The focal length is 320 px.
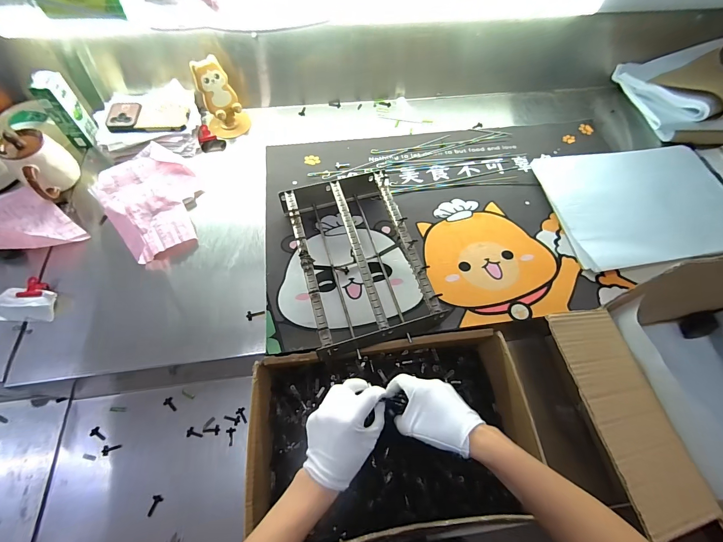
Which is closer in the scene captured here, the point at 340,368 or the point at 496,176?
the point at 340,368

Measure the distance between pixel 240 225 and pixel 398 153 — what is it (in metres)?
0.374

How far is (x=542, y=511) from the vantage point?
318 millimetres

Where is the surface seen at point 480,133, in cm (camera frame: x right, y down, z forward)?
(27.8, -32.3, 75.2)

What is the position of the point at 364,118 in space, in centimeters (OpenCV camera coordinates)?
(0.8, -36.7, 77.4)

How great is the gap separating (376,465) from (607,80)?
41.57 inches

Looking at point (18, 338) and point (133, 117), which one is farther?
point (133, 117)

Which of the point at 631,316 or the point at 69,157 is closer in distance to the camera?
the point at 631,316

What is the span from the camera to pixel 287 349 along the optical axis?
515 mm

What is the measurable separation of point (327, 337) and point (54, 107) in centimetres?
71.9

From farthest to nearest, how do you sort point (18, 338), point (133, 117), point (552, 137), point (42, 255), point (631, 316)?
point (552, 137), point (133, 117), point (42, 255), point (18, 338), point (631, 316)

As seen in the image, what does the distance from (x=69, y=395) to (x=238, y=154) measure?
0.582m

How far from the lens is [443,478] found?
1.604 feet

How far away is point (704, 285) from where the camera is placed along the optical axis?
64.5cm

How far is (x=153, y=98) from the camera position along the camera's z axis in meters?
0.701

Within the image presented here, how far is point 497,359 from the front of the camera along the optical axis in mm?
538

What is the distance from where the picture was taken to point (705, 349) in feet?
2.070

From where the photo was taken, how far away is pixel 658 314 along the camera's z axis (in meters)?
0.735

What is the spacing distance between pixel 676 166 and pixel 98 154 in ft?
4.166

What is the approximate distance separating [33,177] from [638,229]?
112.5cm

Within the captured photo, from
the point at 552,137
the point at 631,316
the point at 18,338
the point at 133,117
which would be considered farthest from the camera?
the point at 552,137

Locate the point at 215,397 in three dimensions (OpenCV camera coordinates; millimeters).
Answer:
(-275, 239, 604)

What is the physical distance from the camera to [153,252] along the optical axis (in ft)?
1.913
